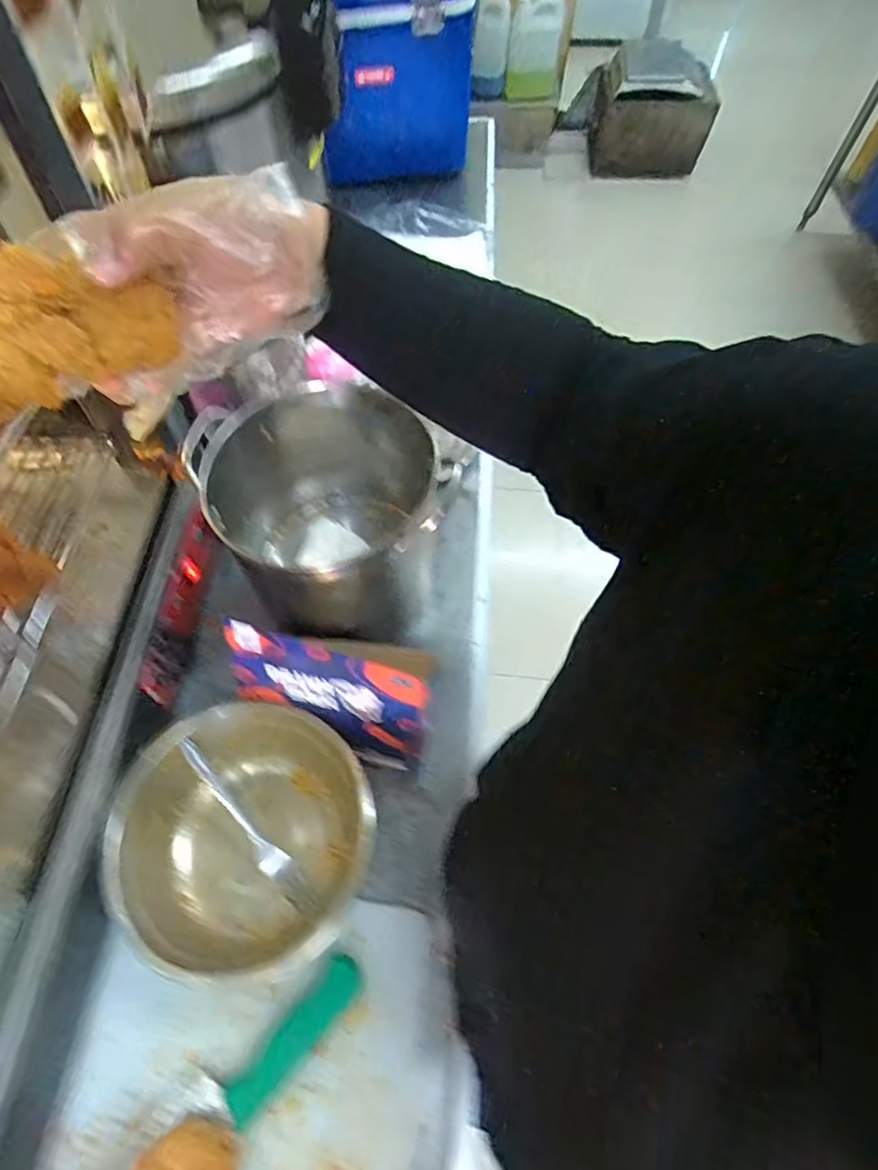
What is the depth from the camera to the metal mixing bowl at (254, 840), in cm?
52.4
